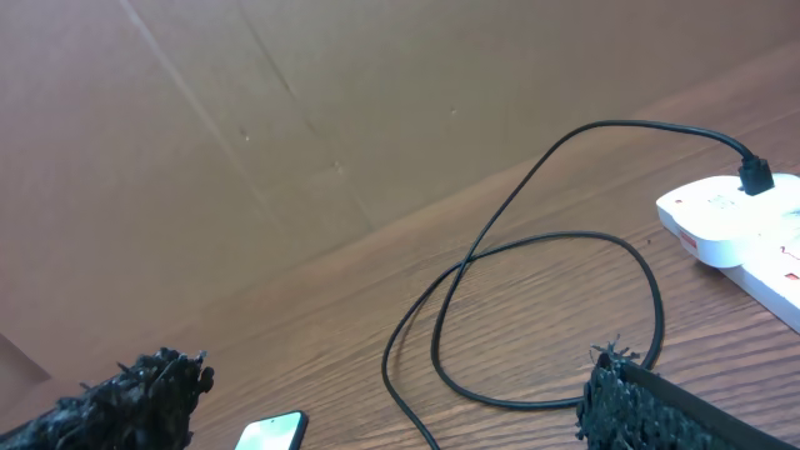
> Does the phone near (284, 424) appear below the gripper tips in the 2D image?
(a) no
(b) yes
b
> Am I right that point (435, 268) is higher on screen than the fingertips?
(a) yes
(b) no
a
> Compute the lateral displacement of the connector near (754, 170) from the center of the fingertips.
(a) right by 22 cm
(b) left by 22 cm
a
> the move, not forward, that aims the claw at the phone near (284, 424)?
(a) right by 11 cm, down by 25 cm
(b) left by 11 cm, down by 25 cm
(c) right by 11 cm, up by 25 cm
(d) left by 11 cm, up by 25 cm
b
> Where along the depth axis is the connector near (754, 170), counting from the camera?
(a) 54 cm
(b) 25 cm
b
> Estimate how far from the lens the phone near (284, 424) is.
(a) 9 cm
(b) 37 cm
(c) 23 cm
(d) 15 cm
b
